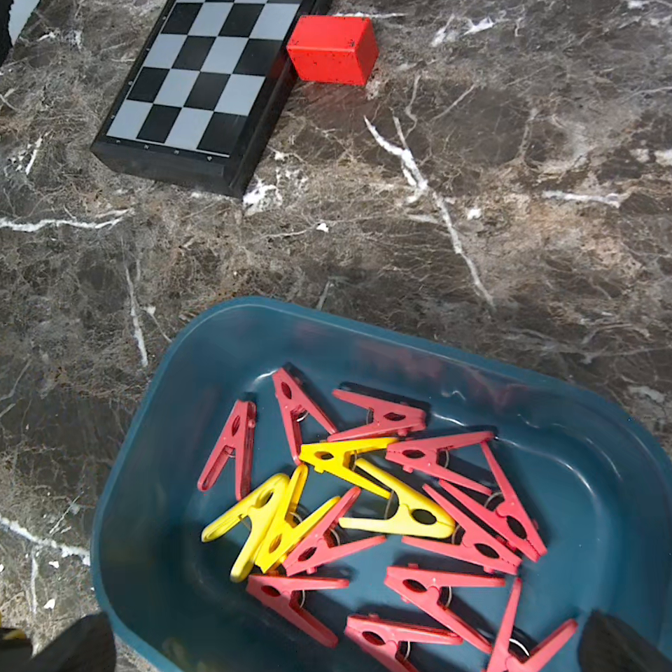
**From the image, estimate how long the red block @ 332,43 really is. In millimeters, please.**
67 mm

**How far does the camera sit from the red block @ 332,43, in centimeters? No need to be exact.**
33 cm

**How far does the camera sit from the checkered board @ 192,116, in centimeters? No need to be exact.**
36 cm

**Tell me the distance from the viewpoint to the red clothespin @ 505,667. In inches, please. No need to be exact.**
8 in

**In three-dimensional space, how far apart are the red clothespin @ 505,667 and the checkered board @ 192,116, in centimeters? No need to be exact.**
38 cm

